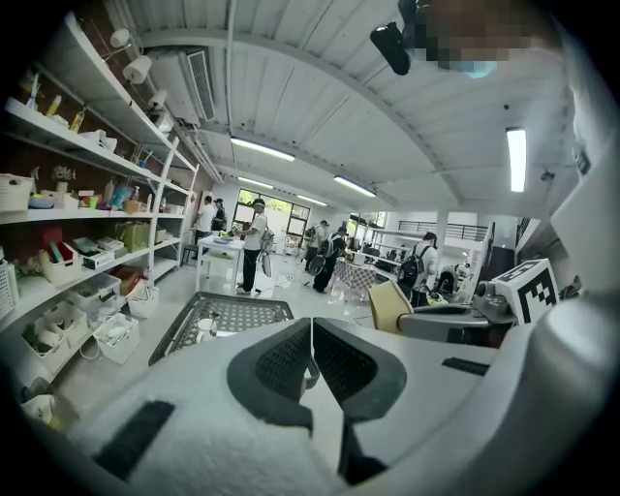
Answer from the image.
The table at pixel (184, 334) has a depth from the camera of 45.7 cm.
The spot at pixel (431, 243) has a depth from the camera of 166.7 cm.
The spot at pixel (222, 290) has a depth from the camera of 213.4 cm.
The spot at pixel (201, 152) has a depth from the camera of 267.2 cm.
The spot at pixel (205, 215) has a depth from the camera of 296.0 cm.
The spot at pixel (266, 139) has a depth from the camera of 253.3 cm.
